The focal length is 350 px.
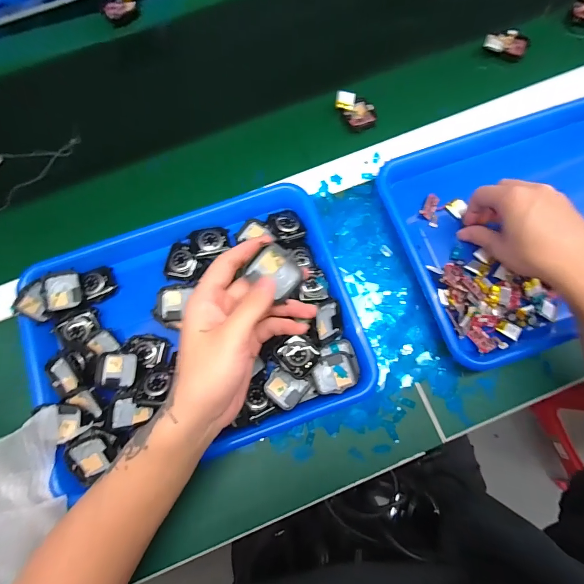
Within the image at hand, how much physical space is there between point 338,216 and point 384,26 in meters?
0.88

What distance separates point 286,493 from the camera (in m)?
0.36

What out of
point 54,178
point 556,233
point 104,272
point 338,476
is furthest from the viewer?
point 54,178

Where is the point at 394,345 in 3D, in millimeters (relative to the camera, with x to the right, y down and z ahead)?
(112, 59, 378)

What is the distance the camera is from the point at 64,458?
31.9cm

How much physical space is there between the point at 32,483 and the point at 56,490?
1.09 inches

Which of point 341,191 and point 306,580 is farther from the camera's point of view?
point 341,191

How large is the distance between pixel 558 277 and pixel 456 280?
0.09 meters

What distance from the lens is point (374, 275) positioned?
395 millimetres

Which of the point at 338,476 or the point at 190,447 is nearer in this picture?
the point at 190,447

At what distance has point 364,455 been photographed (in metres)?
0.35

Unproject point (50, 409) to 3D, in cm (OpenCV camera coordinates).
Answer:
(-22.9, 11.2, 32.9)

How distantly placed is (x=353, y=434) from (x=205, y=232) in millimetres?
270

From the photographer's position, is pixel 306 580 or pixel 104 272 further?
pixel 104 272

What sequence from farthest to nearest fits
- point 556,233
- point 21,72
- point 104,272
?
point 21,72, point 104,272, point 556,233

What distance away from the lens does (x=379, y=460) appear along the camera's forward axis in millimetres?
352

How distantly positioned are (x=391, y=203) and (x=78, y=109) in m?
0.41

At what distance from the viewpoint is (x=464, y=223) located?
39.4 centimetres

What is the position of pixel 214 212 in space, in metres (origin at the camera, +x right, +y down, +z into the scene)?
(-0.088, -0.090, 0.395)

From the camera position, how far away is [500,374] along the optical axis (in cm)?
36.5

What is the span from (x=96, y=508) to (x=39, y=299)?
22.7 cm

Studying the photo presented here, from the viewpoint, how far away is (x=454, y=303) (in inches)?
14.29

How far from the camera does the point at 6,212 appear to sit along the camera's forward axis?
0.42m
